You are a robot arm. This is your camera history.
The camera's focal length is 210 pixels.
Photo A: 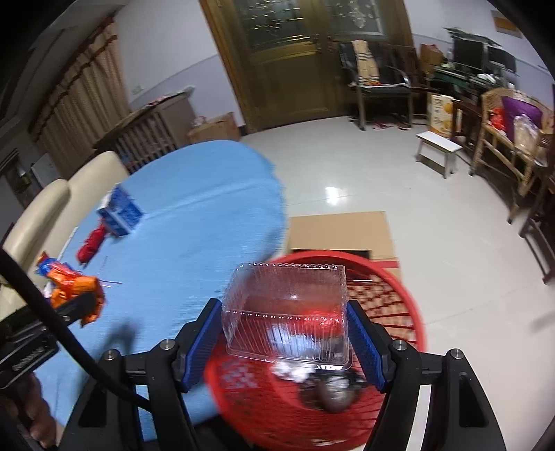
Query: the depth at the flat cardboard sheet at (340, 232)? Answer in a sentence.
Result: The distance between the camera and the flat cardboard sheet at (340, 232) comes out to 17.5in.
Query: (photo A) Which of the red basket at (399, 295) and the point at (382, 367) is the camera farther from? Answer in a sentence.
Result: Comparing how far the red basket at (399, 295) and the point at (382, 367) are from the camera, the farther is the red basket at (399, 295).
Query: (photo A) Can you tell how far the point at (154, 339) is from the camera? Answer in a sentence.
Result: The range from the camera to the point at (154, 339) is 7.3in.
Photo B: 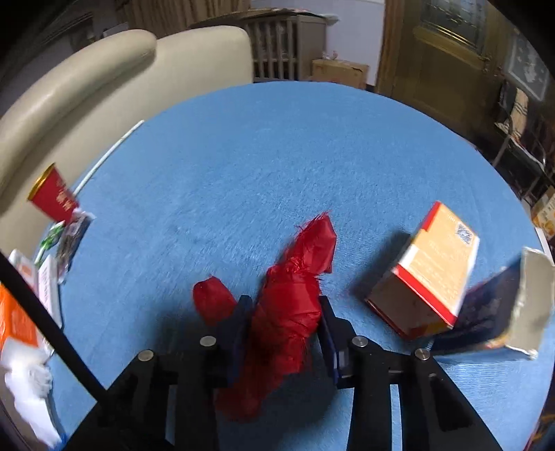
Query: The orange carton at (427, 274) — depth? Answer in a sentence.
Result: From where the picture was taken, the orange carton at (427, 274) is about 3.7in away.
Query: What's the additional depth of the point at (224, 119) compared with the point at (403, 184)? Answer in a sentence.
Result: Relative to the point at (403, 184), the point at (224, 119) is further back by 3.4in.
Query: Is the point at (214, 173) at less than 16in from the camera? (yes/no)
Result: yes
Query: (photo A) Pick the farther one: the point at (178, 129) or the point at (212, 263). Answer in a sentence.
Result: When the point at (178, 129) and the point at (212, 263) are compared by camera distance, the farther is the point at (178, 129).
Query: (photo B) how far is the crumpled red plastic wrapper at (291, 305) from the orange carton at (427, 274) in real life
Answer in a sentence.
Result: The 3D distance between the orange carton at (427, 274) and the crumpled red plastic wrapper at (291, 305) comes to 2.9in.
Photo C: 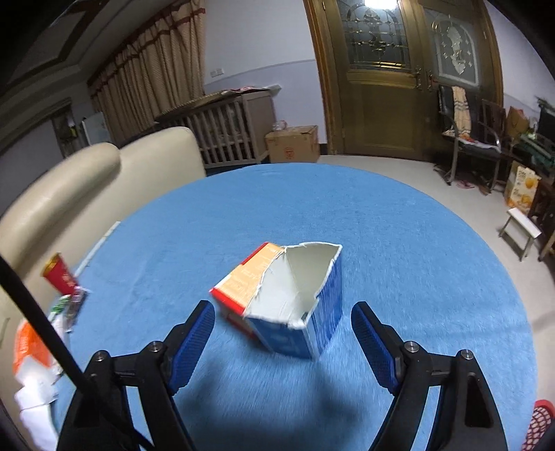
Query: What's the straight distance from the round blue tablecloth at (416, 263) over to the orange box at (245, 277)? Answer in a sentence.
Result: The distance from the round blue tablecloth at (416, 263) to the orange box at (245, 277) is 7.8in.
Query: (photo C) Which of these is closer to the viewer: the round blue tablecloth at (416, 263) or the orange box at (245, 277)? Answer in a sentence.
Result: Between the orange box at (245, 277) and the round blue tablecloth at (416, 263), the nearer to the camera turns out to be the orange box.
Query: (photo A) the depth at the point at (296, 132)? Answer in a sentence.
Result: The point at (296, 132) lies at roughly 81.1in from the camera.
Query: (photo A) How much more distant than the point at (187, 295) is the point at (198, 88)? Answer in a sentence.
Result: The extra depth of the point at (198, 88) over the point at (187, 295) is 65.9in.
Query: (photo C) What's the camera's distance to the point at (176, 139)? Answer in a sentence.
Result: The distance between the lens and the point at (176, 139) is 25.8in.
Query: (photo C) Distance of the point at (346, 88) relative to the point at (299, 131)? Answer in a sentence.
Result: The straight-line distance between the point at (299, 131) and the point at (346, 88) is 29.1in.
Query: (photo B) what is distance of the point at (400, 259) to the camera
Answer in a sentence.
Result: Measured from the camera, the point at (400, 259) is 4.0in away.
